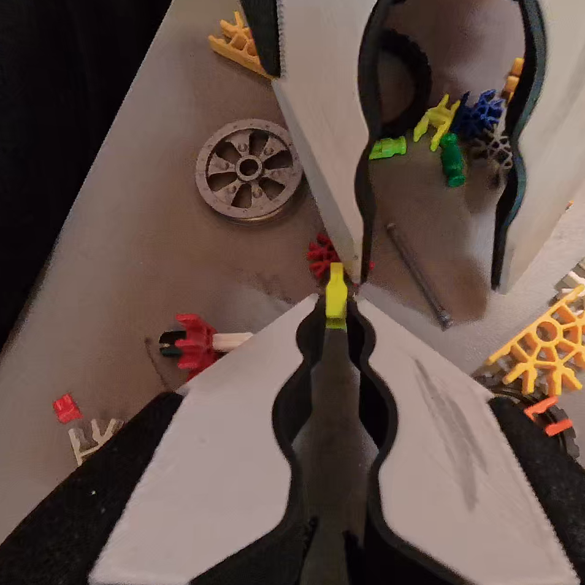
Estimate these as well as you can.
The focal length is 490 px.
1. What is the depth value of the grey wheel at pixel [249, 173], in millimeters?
188 mm
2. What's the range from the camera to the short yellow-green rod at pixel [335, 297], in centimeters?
14 cm
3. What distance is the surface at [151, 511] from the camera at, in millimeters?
72 mm
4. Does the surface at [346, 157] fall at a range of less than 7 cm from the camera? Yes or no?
no
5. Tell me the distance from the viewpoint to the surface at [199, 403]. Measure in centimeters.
9 cm
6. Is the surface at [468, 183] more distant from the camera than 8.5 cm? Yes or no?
yes
